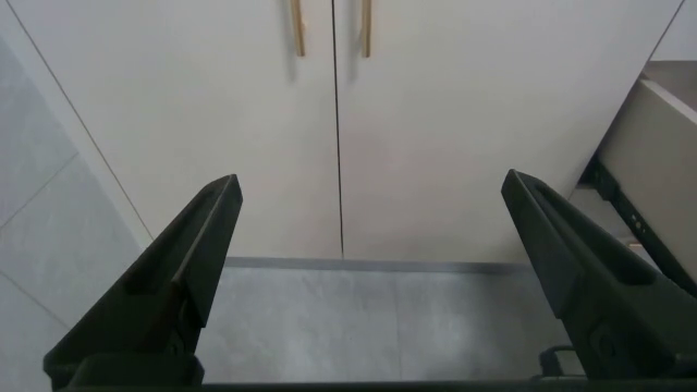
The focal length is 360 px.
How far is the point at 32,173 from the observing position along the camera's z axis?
0.485 m

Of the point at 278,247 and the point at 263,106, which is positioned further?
the point at 278,247

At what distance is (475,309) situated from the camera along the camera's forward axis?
2.467ft

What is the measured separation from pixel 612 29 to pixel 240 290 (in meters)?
0.778

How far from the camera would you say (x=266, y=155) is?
56.4 cm

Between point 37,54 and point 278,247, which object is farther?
point 278,247

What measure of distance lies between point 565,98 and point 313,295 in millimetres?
590

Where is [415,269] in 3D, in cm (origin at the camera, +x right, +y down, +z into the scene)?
(15.9, 15.9, 80.9)

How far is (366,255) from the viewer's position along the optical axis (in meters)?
0.741

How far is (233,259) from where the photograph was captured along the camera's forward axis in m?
0.805

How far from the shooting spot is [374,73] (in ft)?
1.528

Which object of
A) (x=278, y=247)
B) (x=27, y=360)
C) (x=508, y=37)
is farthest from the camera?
(x=278, y=247)

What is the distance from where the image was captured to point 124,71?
0.471 m

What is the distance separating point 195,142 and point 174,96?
77 mm

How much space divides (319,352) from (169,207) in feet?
1.305

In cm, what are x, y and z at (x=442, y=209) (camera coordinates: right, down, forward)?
(17.5, 1.8, 64.0)

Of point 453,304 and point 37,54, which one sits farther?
point 453,304

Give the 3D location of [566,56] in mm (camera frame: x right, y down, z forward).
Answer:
(278, -181, 441)

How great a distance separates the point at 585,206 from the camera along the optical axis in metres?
0.613

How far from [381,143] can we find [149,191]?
1.361 feet

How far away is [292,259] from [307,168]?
0.290 meters

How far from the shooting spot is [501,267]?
806 mm

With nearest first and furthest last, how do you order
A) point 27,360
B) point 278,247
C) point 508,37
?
point 508,37, point 27,360, point 278,247
